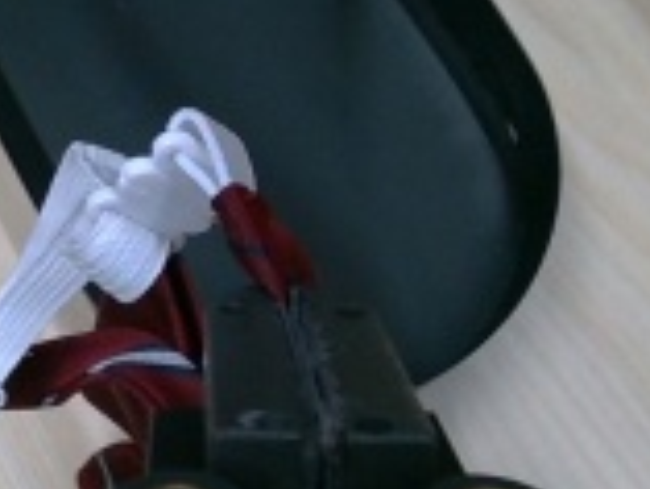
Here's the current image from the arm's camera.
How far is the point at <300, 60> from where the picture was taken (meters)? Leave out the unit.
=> 0.316
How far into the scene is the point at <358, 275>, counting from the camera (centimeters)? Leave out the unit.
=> 29.5
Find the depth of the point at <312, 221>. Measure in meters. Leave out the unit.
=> 0.298
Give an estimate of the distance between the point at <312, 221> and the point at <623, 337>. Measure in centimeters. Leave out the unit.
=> 10.5
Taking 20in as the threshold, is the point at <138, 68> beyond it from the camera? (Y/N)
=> N
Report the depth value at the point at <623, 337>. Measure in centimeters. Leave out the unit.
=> 30.1
